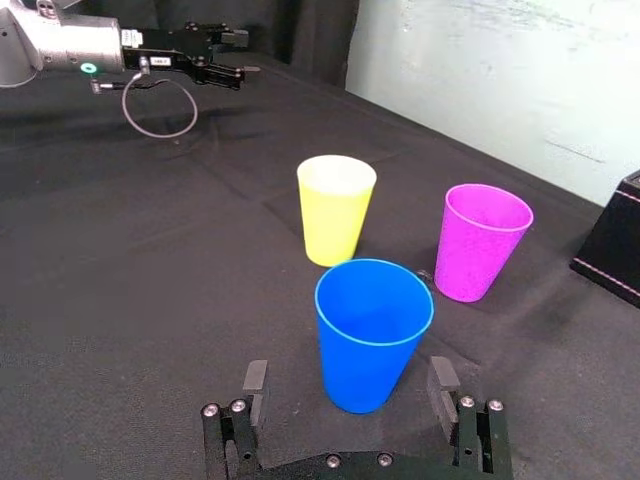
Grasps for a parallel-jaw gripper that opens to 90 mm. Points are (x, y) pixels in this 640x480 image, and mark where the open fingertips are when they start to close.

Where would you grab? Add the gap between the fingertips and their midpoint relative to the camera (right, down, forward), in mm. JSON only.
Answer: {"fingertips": [[297, 315], [440, 349]], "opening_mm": 85, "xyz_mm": [25, 50, 230]}

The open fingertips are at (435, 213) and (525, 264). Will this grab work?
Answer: Yes

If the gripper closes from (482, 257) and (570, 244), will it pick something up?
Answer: No

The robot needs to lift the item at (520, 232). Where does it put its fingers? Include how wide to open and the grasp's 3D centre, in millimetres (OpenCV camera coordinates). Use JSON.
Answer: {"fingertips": [[425, 219], [532, 254]], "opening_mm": 85, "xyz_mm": [122, -8, 313]}

